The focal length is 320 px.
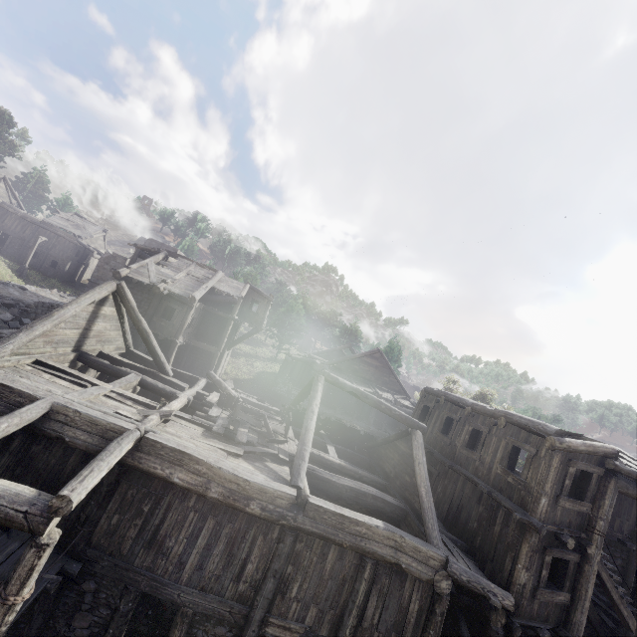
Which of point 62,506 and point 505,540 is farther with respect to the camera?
point 505,540

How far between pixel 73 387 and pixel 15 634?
5770 mm

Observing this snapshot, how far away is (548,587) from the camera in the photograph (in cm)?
1005

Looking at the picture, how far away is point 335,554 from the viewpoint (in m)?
8.65

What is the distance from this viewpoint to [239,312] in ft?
87.5

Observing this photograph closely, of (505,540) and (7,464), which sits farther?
(505,540)

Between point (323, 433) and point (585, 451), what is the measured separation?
1097 centimetres

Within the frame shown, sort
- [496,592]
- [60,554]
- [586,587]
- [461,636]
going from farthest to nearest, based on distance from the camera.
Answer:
[461,636], [586,587], [496,592], [60,554]

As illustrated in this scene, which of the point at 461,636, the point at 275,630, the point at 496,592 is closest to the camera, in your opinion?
the point at 275,630

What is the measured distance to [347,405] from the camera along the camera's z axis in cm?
2744

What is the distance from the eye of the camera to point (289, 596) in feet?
27.5

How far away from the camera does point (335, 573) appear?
8602 millimetres

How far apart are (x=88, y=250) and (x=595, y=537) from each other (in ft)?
181

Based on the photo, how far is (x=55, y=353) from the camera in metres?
11.3

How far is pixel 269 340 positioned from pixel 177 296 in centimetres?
4205

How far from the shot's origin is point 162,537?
8078 millimetres

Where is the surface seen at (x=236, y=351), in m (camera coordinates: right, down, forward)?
(-10.66, 4.33, 41.34)

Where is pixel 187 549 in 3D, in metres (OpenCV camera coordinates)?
(-3.35, 5.93, 8.16)

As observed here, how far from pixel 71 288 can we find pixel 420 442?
4386cm

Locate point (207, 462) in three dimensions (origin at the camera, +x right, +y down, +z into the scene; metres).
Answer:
(-2.95, 3.82, 8.46)

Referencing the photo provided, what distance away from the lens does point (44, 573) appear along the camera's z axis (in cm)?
650

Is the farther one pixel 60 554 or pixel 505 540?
pixel 505 540

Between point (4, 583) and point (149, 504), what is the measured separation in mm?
2706
